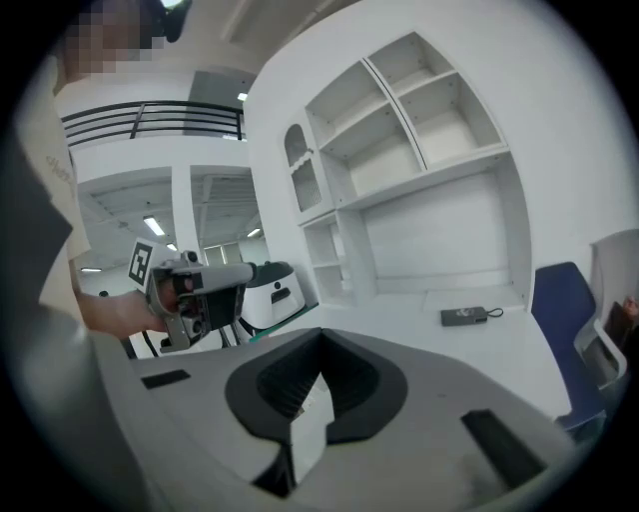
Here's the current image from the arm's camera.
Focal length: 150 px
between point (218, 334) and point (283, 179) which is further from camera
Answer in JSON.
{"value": "point (283, 179)"}
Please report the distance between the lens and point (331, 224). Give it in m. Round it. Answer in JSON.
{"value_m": 1.0}
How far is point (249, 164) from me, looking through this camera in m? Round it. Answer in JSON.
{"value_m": 1.8}
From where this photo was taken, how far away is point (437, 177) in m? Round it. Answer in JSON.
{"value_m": 0.4}
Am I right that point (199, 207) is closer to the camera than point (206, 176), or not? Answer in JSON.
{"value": false}
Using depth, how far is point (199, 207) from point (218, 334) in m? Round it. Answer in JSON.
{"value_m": 2.9}
